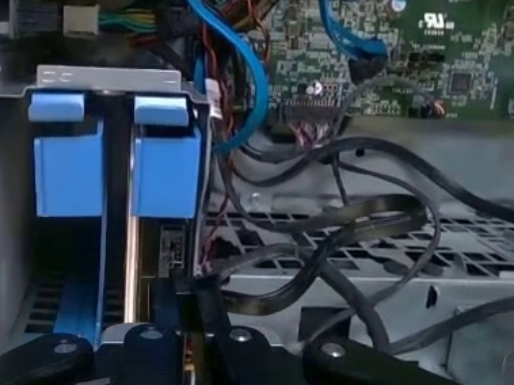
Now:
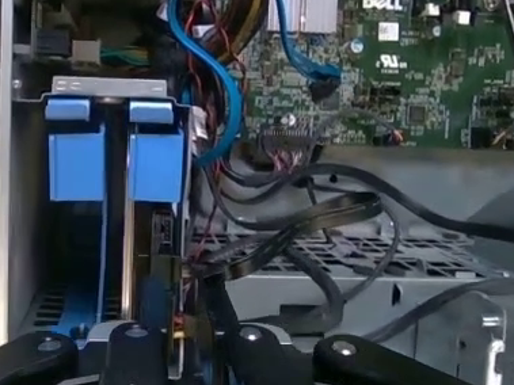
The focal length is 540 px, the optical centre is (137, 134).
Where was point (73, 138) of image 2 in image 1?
[64, 142]
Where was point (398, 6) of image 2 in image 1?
out of view
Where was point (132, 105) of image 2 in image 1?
[137, 101]
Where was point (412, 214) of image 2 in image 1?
[447, 194]
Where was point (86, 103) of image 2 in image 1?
[79, 100]
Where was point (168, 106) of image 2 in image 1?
[183, 103]
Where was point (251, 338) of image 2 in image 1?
on the gripper
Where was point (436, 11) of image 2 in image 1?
out of view
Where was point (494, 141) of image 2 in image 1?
out of view
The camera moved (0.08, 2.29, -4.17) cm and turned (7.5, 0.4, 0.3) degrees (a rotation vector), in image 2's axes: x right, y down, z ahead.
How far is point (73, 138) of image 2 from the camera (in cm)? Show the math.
Match in image 1: (64, 142)
Lens distortion: small
Without the rotation = (64, 142) rotated by (-7.5, -0.4, -0.3) degrees = (60, 214)
Parallax in y = 214 - 138 = 76 px
Pixels from centre = 214 - 134 = 80 px
Depth = (focal length * move down - pixels from centre * move ahead) / parallax = (540 * 2.29 - 80 * (-4.17)) / 76 = (1236.6 - (-333.6)) / 76 = 1570.2 / 76 = 20.7 cm
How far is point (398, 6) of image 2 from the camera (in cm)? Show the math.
Match in image 1: out of view, so can't triangulate
Depth by eye ~ 34.6 cm
